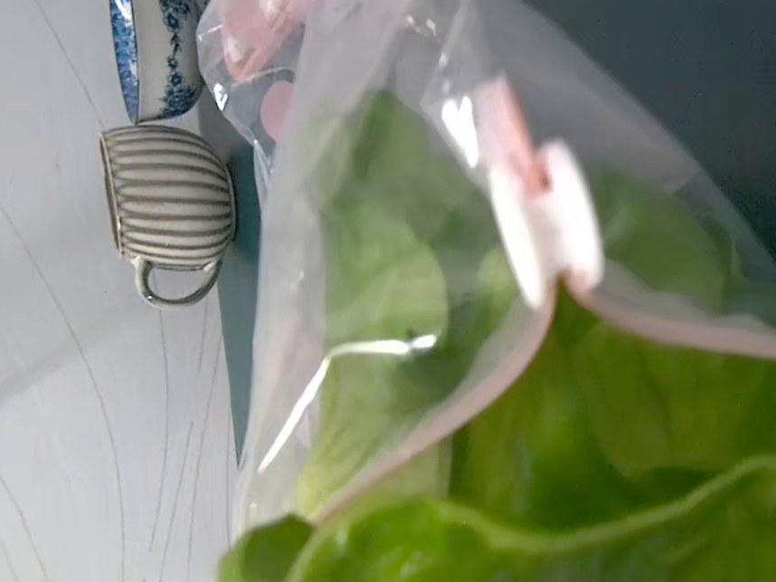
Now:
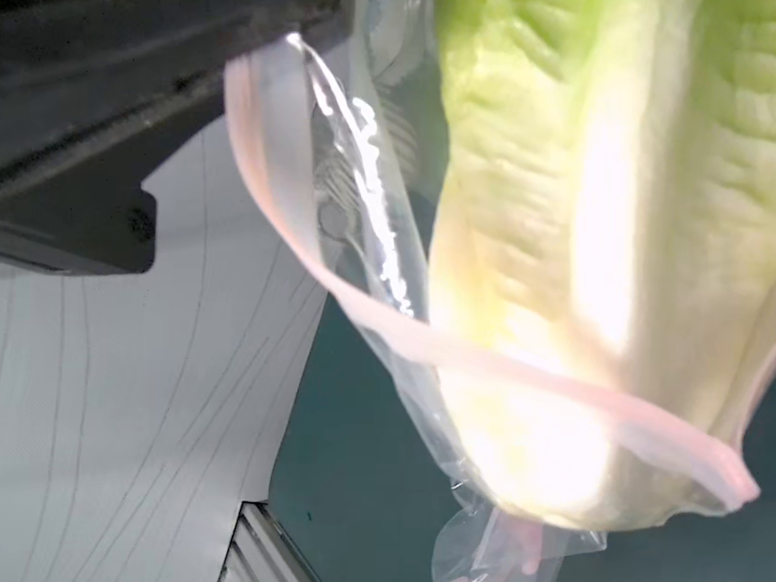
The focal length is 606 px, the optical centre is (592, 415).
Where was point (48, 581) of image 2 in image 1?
out of view
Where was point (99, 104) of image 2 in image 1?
moved
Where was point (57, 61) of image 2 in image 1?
moved
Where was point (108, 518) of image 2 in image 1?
out of view
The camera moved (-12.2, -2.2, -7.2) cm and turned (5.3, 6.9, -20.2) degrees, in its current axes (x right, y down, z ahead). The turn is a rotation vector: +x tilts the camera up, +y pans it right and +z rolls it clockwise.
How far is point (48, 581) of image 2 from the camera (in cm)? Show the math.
In image 1: out of view, so can't triangulate
Depth ≈ 57.9 cm
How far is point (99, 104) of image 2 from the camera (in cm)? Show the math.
In image 1: it moved, so can't triangulate
Depth ≈ 10.3 cm
